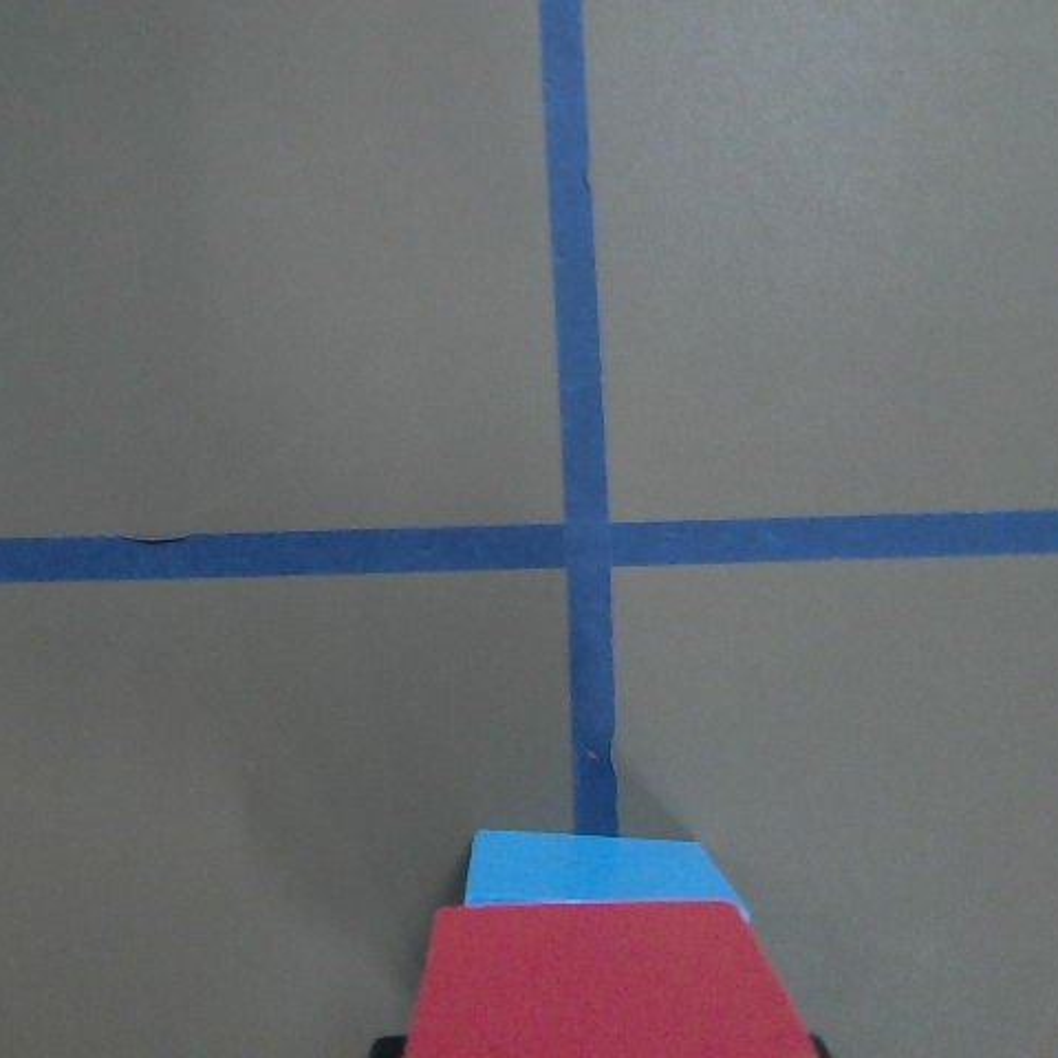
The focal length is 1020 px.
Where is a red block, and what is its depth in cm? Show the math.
Location: (611, 979)
Edges: (424, 979), (776, 979)
Size in the image = 776 - 424 = 352 px
Physical size ≈ 4.8 cm
Depth = focal length * physical size / size in the image = 1020 * 4.8 / 352 = 13.9 cm
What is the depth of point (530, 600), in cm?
23.1
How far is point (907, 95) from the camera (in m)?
0.237
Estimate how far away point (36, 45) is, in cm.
23.6
